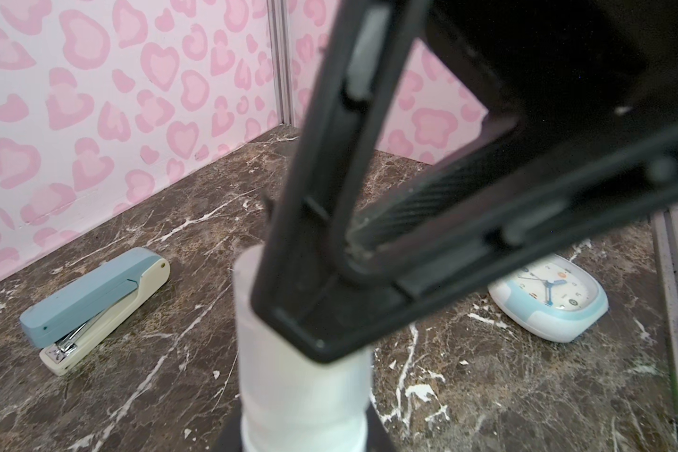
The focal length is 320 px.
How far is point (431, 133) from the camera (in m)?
0.65
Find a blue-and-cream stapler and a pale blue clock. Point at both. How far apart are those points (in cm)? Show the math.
Blue-and-cream stapler: pixel (76, 317), depth ≈ 32.9 cm
Pale blue clock: pixel (551, 295), depth ≈ 32.9 cm
Gap across the image ≈ 49.4 cm
Depth gap = 32.9 − 32.9 = 0.0 cm
Total distance = √(gap across the image² + depth gap²) = √(49.4² + 0.0²) = 49.4 cm
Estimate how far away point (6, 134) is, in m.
0.43
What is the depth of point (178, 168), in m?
0.65
